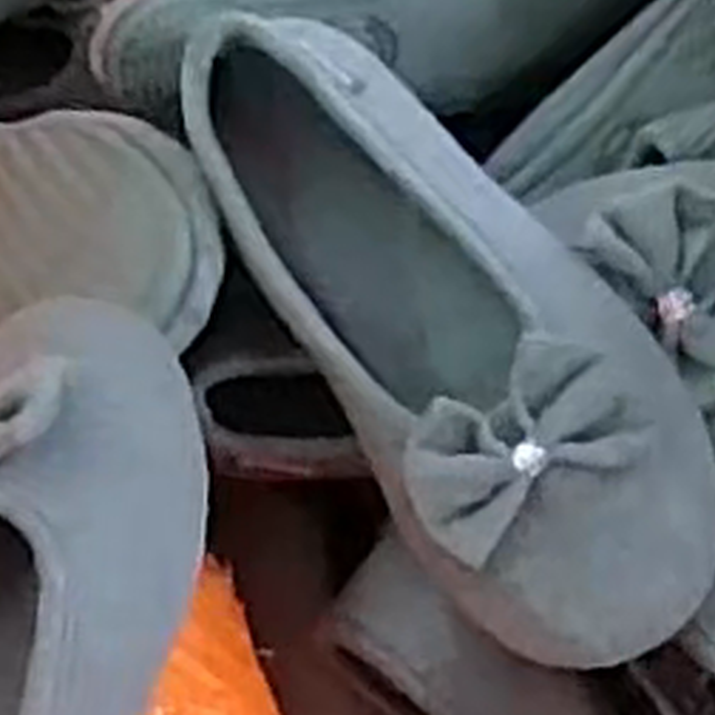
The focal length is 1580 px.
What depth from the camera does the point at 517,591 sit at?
18.47 inches

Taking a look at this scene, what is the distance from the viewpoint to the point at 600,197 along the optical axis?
51.5 centimetres

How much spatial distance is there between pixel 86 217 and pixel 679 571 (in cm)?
22.2

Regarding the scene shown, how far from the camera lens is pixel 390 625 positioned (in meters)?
0.53

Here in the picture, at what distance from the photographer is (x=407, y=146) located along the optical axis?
498mm

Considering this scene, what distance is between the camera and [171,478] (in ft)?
1.52

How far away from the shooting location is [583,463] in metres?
0.46

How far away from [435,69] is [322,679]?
0.23 metres

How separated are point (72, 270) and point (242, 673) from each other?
0.14 m

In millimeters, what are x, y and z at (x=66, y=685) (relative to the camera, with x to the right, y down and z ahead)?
(-76, 85, 409)

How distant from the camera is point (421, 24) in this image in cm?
58.1

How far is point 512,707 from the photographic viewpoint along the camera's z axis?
52.2 centimetres

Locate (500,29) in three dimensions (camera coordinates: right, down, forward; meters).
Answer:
(0.053, -0.120, 0.595)

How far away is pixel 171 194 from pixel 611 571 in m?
0.18

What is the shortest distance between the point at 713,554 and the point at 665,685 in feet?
0.21

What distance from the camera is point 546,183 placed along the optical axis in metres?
0.59

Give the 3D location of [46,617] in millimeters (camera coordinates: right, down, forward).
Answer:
(-82, 69, 416)

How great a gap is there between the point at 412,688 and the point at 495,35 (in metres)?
0.24
